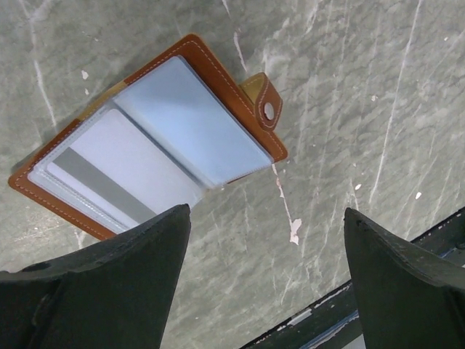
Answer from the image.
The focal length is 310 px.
The span of the card holder at pixel column 171, row 136 from edge to edge is 9 centimeters.
